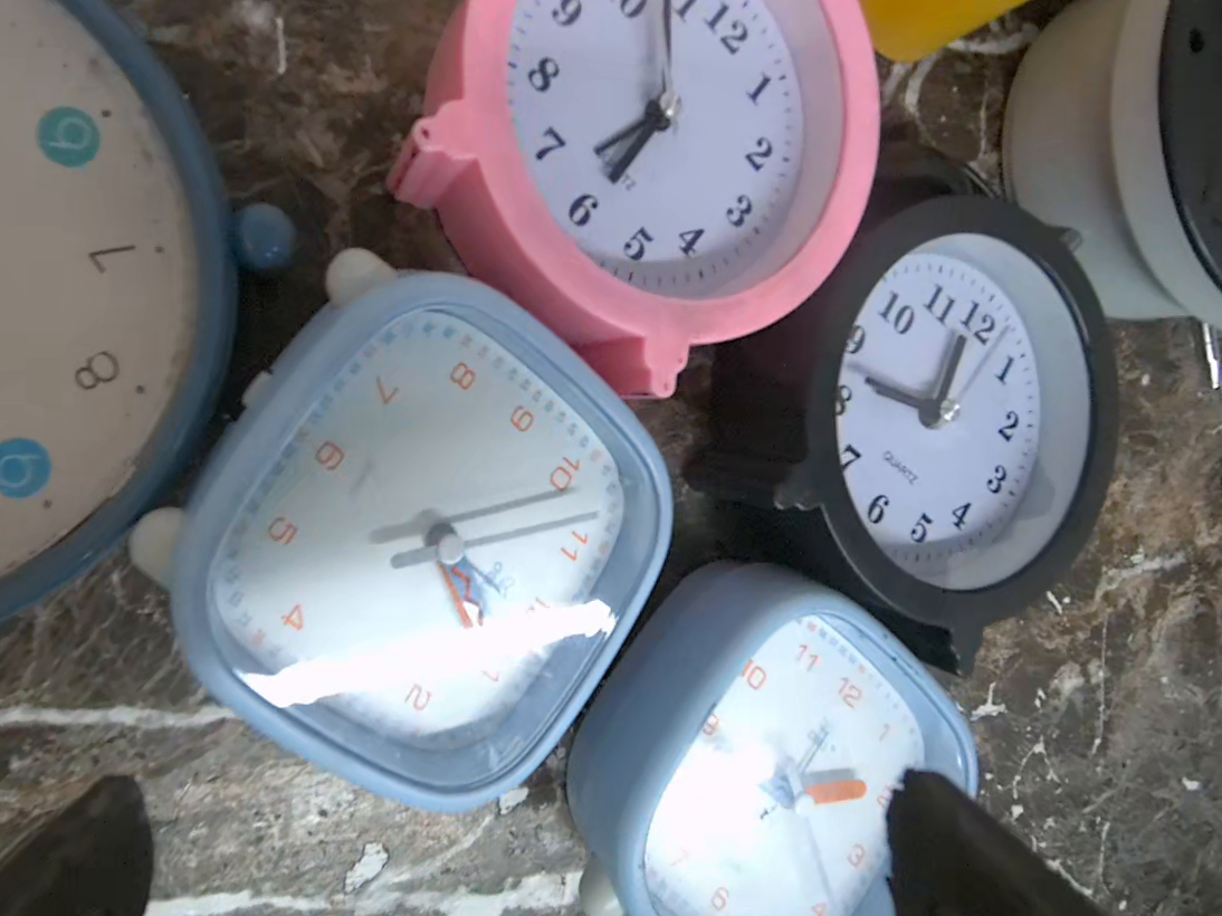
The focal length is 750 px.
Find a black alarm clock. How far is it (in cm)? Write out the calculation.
Pixel: (910, 430)
Opposite edges: (815, 575), (1048, 227)
Size in pixels = √((1048 - 815)² + (575 - 227)²) = 419 px
Real size ≈ 10.7 cm
Depth = focal length × real size / size in pixels = 750 × 10.7 / 419 = 19.2 cm
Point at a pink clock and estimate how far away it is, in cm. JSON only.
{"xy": [642, 146], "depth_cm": 17.8}
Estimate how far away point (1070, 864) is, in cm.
25.9
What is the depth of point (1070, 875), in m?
0.26
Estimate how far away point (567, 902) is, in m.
0.20
